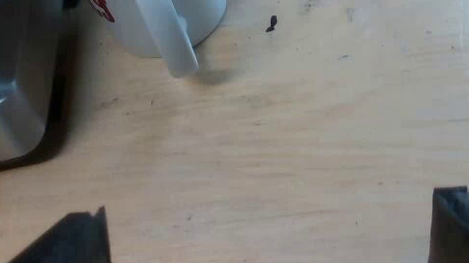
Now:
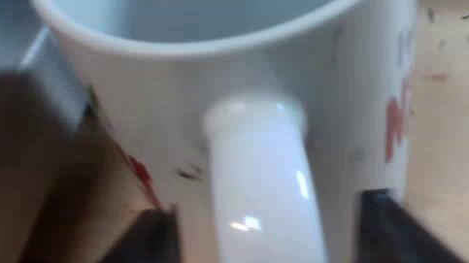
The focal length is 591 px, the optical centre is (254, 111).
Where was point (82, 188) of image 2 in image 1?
[73, 40]
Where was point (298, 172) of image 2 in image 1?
out of view
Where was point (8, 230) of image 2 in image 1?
[49, 48]
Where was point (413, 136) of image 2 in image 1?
out of view
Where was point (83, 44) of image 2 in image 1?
out of view
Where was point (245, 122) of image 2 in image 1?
out of view
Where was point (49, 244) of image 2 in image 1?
[65, 66]
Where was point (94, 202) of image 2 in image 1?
[82, 43]
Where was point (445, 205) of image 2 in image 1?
[246, 0]
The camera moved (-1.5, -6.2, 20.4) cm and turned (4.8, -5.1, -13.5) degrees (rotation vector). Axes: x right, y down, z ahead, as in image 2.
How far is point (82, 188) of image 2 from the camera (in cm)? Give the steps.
Match in image 1: (73, 40)
Lens distortion: small
Corrected for the turn = (73, 40) rotated by (-4.8, 5.1, 13.5) degrees = (145, 57)
Parallax in y = 57 - 188 = -131 px
Pixels from centre = 57 - 111 = -54 px
Depth = (focal length * move down - pixels from centre * move ahead) / parallax = (591 * (-6.2) - (-54) * 20.4) / (-131) = (-3664.2 - (-1101.6)) / (-131) = -2562.6 / (-131) = 19.6 cm
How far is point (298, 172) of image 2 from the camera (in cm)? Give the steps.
Match in image 1: out of view, so can't triangulate
Depth ~ 9.7 cm
